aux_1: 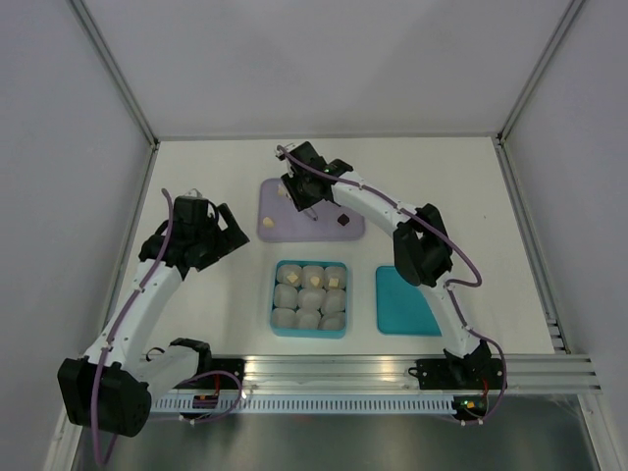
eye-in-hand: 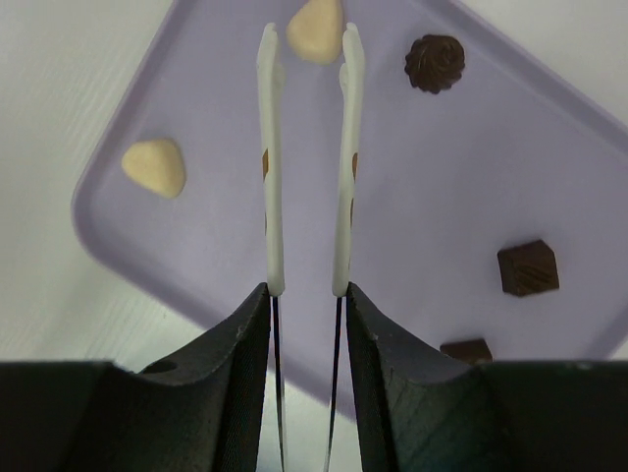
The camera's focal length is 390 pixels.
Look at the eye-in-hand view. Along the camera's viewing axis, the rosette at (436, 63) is 0.188 m out.
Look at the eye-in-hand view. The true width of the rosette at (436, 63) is 0.029 m.
